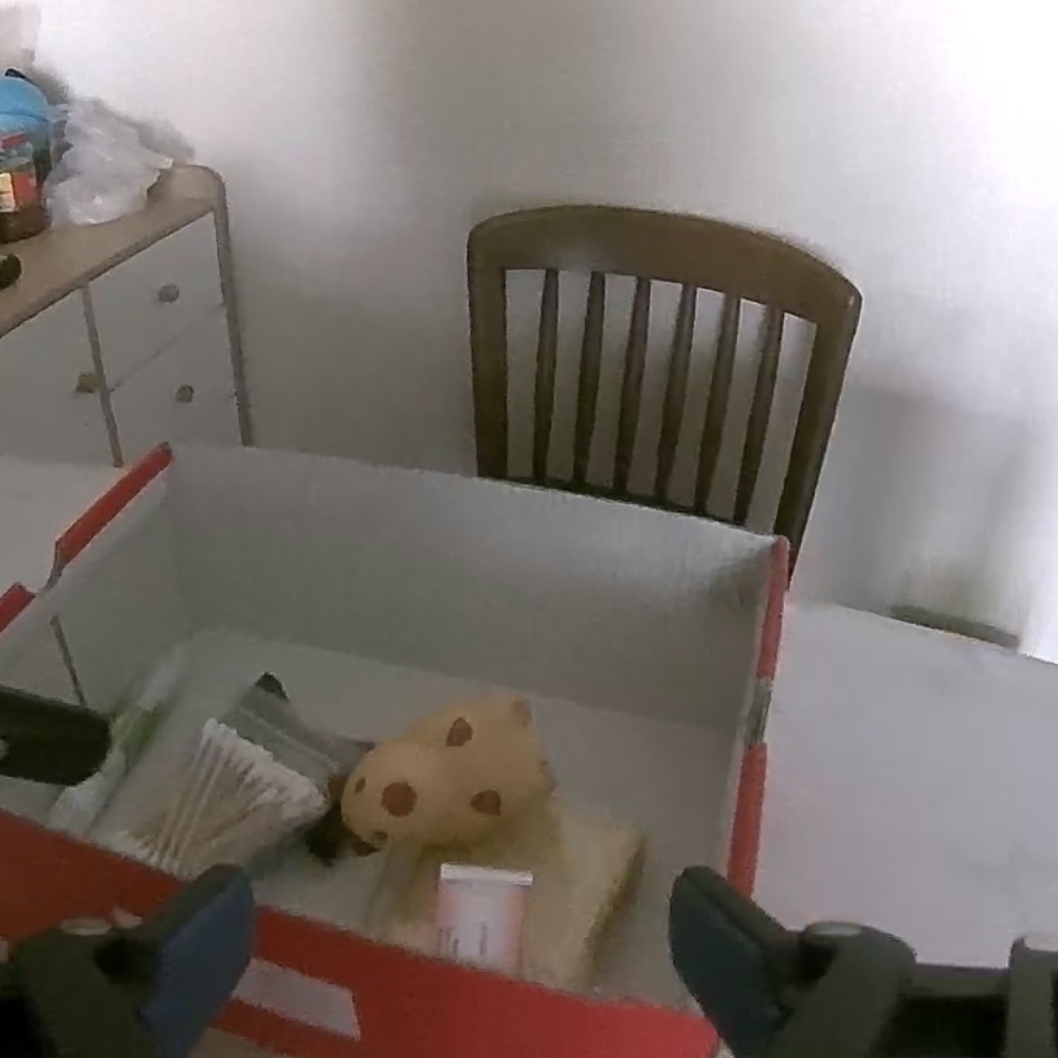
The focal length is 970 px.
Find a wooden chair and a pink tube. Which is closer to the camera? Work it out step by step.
Wooden chair: pixel (657, 356), depth ≈ 110.9 cm
Pink tube: pixel (481, 915), depth ≈ 29.1 cm
Comparison: 29.1 < 110.9
Answer: pink tube
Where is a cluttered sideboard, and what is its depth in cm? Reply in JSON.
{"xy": [59, 317], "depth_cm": 88.0}
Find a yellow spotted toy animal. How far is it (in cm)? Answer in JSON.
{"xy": [442, 779], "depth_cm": 32.7}
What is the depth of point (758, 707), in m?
0.300
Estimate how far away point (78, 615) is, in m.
0.381
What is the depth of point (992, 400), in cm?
102.2
